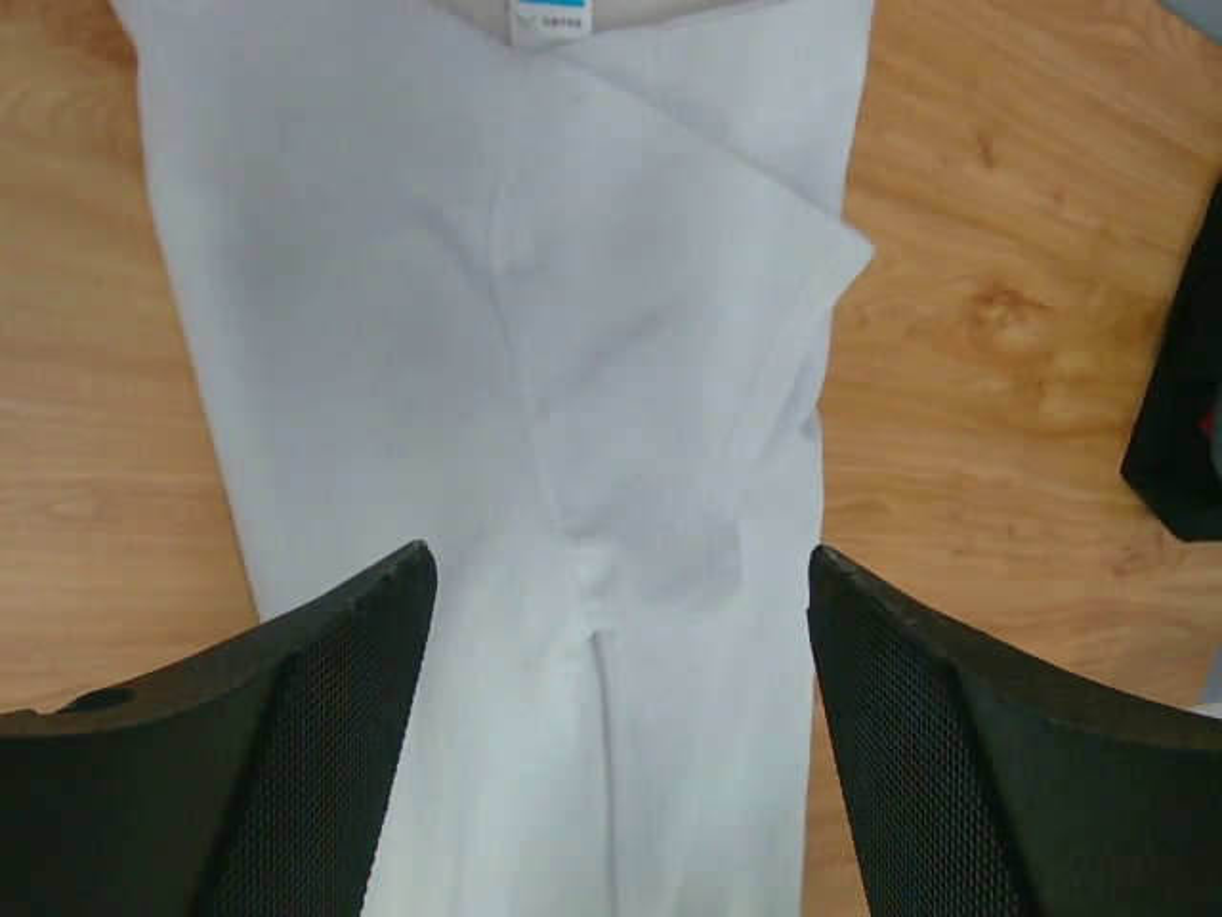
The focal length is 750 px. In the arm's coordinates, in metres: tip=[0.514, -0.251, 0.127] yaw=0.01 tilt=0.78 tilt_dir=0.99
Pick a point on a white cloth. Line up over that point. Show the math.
White cloth: pixel (506, 297)
Where the gripper would land: (460, 456)
Gap right in the image ≈ 0.015 m
Gap up in the image ≈ 0.050 m
Image right, in the arm's axes = (cos(yaw), sin(yaw)) = (cos(0.01), sin(0.01)) = (1.000, 0.010)
Image up, in the arm's axes = (-sin(yaw), cos(yaw)) = (-0.010, 1.000)
Move = gap right × image right + gap up × image up = 0.015 × (1.000, 0.010) + 0.050 × (-0.010, 1.000) = (0.014, 0.050) m
Target = tip + move = (0.514, -0.251) + (0.014, 0.050) = (0.528, -0.201) m
Length of the move = √(0.014² + 0.050²) = 0.052 m
Lined up to begin with (within 0.02 m)? 0.052 ≥ 0.02, so no
